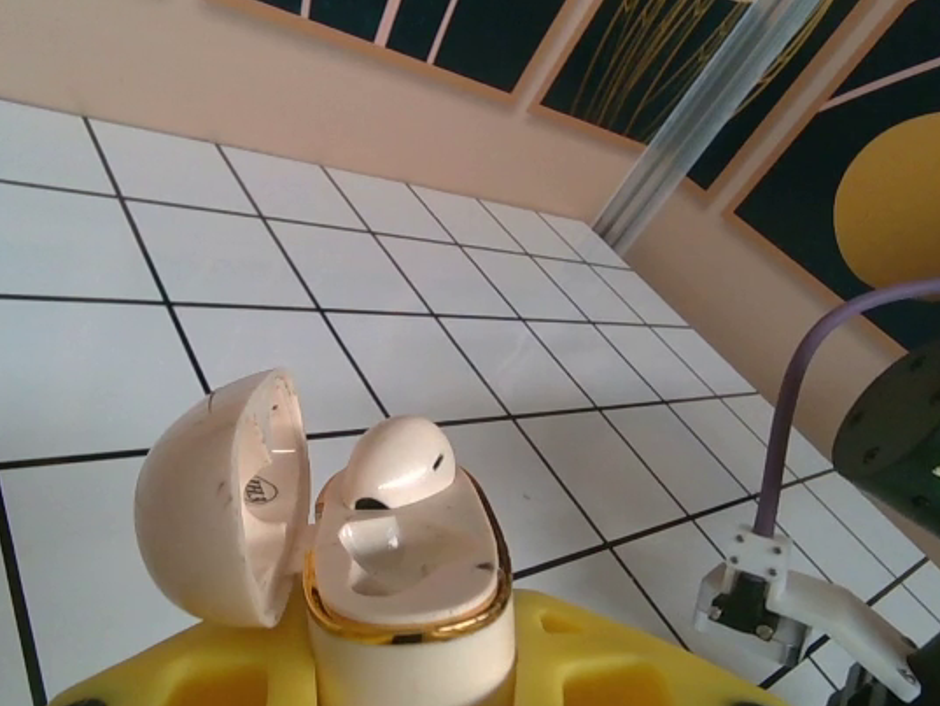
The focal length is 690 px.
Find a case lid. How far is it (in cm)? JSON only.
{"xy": [221, 494], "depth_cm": 7.0}
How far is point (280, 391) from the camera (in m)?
0.092
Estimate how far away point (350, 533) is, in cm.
7.9
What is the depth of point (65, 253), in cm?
36.6
